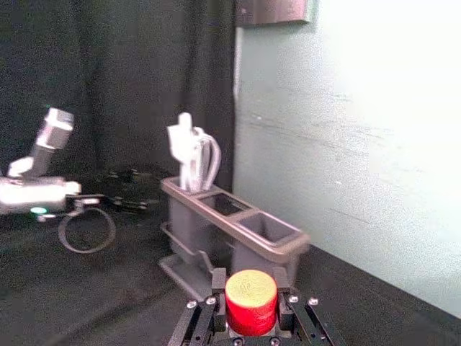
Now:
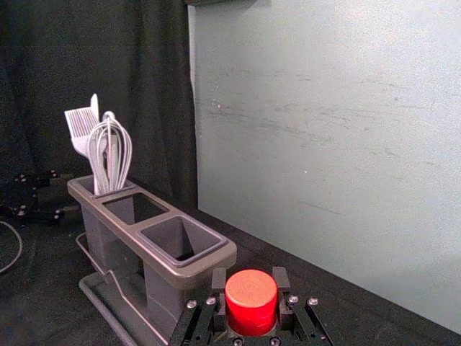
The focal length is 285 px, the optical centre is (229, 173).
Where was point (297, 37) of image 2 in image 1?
[338, 62]
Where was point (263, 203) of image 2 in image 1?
[296, 209]
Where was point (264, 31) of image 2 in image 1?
[308, 54]
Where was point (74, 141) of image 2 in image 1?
[174, 150]
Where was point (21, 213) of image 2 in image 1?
[118, 202]
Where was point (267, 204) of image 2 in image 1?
[299, 210]
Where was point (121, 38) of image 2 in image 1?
[178, 55]
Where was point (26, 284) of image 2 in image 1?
[116, 260]
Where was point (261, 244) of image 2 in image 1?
hidden
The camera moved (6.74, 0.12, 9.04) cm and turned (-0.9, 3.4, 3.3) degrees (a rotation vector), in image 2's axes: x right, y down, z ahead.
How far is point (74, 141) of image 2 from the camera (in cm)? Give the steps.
Same point in image 1: (174, 150)
Lens distortion: small
Corrected for the turn = (174, 150) rotated by (0.9, -3.4, -3.3) degrees = (155, 149)
Shift in x = 155 - 74 = 81 px
Pixels from centre = 155 - 229 = -74 px
Depth = (focal length × move right - pixels from centre × move ahead) / shift = (285 × 6.74 - (-74) × 9.04) / 81 = (1920.9 - (-668.96)) / 81 = 2589.86 / 81 = 32.0 cm
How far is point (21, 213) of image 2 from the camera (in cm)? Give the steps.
Same point in image 1: (118, 202)
Lens distortion: small
Corrected for the turn = (118, 202) rotated by (0.9, -3.4, -3.3) degrees = (100, 205)
Shift in x = 100 - 21 = 79 px
Pixels from centre = 100 - 229 = -129 px
Depth = (focal length × move right - pixels from centre × move ahead) / shift = (285 × 6.74 - (-129) × 9.04) / 79 = (1920.9 - (-1166.16)) / 79 = 3087.06 / 79 = 39.1 cm
